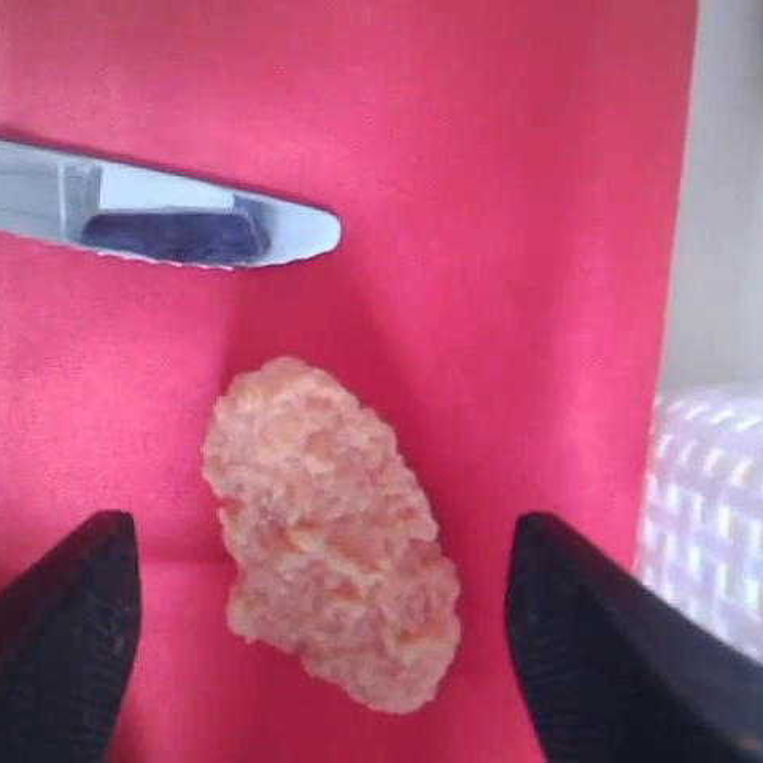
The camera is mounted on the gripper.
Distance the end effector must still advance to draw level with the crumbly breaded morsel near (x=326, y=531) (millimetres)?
15 millimetres
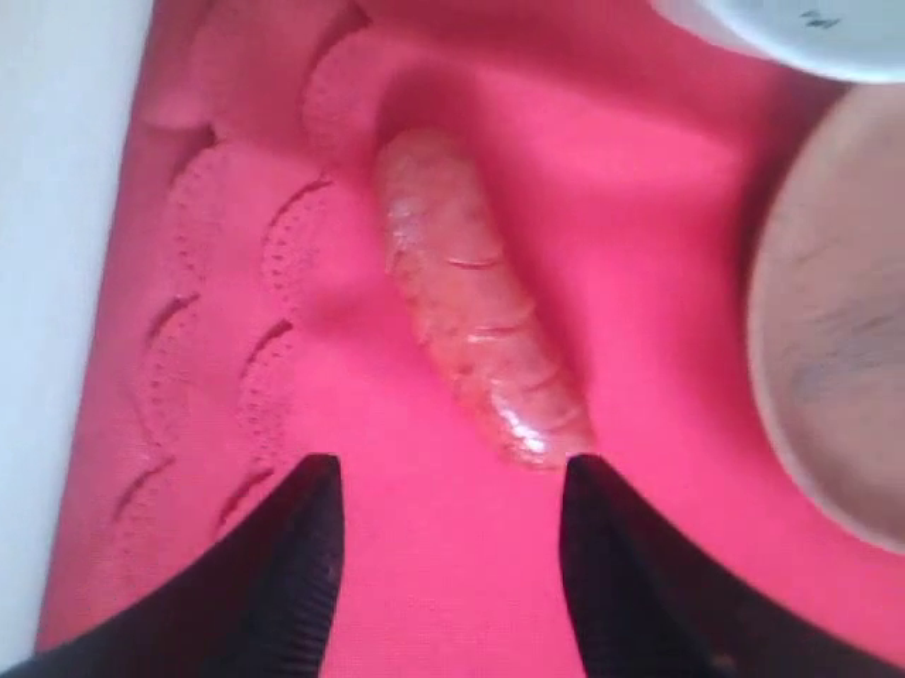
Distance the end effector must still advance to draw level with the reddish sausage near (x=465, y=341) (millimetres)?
48 millimetres
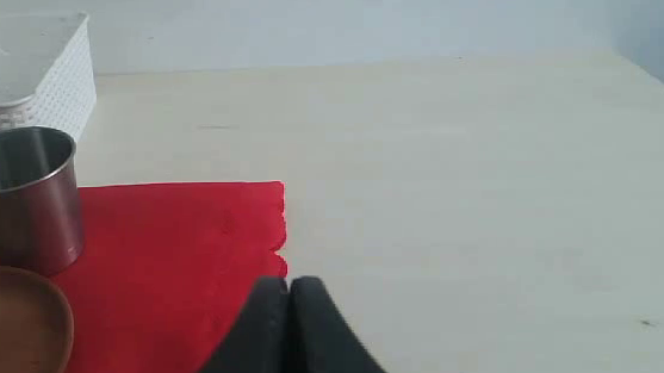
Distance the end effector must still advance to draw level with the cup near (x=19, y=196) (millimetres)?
221 millimetres
